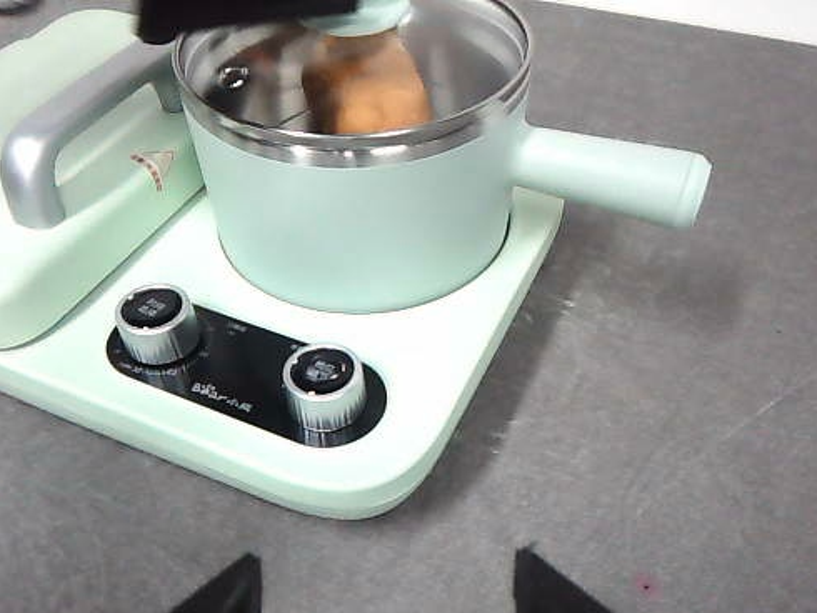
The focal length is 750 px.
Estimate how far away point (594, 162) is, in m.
0.321
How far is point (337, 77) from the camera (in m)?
0.335
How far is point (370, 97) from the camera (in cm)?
32.9
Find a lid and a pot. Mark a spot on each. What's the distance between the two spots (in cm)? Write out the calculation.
Lid: pixel (339, 92), depth ≈ 33.4 cm
Pot: pixel (379, 220), depth ≈ 31.5 cm
Offset across the image ≈ 6.4 cm
Depth offset = 33.4 - 31.5 = 1.9 cm
Total distance = √(offset across the image² + depth offset²) = √(6.4² + 1.9²) = 6.7 cm
